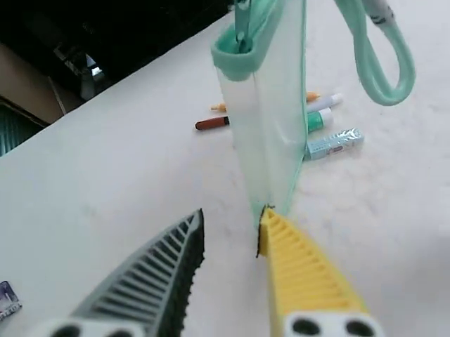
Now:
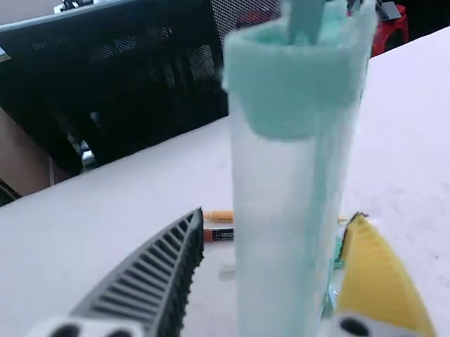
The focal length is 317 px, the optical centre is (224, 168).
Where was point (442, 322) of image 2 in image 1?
[378, 162]
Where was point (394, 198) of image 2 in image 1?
[356, 87]
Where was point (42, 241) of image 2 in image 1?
[103, 155]
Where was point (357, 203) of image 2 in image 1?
[329, 95]
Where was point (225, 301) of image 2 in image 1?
[242, 171]
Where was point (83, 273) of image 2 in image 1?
[141, 170]
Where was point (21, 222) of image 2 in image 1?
[80, 144]
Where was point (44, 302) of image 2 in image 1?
[121, 191]
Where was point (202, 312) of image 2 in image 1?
[228, 179]
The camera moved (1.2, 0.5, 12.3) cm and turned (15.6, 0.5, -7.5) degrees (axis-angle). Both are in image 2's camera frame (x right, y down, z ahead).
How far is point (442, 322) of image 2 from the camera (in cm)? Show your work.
Match in image 1: (378, 162)
Lens distortion: small
With the camera's turn undone = (378, 162) rotated by (-15.6, -0.5, 7.5) degrees = (375, 271)
Parallax in x = 375 − 442 = -67 px
Pixels from centre = 375 − 224 = 151 px
Depth = (focal length × move right − pixels from centre × move ahead) / parallax = (317 × 1.2 − 151 × 12.3) / (-67) = (380.4 − 1857.3) / (-67) = -1476.9 / (-67) = 22.0 cm
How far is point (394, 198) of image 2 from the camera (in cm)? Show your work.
Match in image 1: (356, 87)
Lens distortion: small
With the camera's turn undone = (356, 87) rotated by (-15.6, -0.5, 7.5) degrees = (353, 192)
Parallax in x = 353 − 394 = -41 px
Pixels from centre = 353 − 224 = 129 px
Depth = (focal length × move right − pixels from centre × move ahead) / parallax = (317 × 1.2 − 129 × 12.3) / (-41) = (380.4 − 1586.7) / (-41) = -1206.3 / (-41) = 29.4 cm
